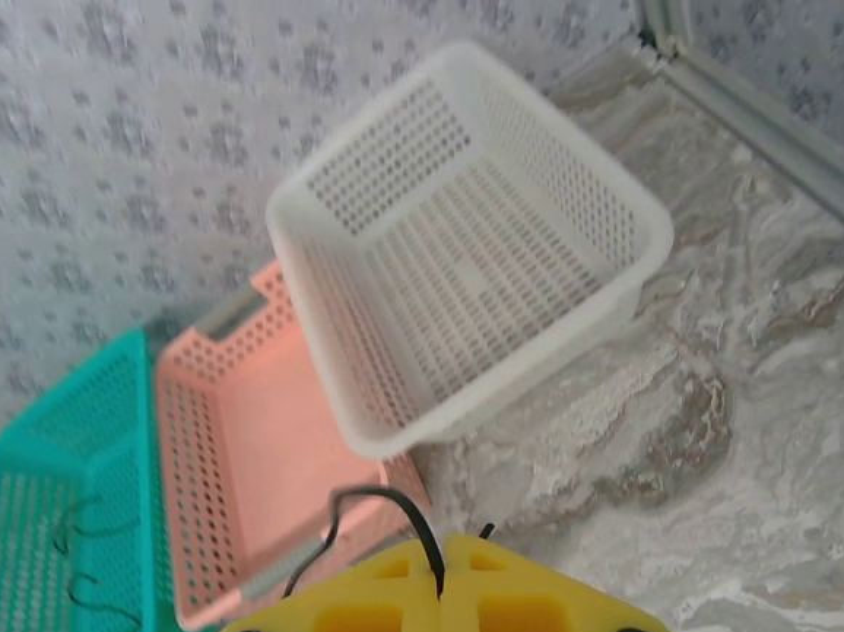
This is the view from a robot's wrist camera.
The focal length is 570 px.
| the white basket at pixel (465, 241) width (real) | 26.5 centimetres |
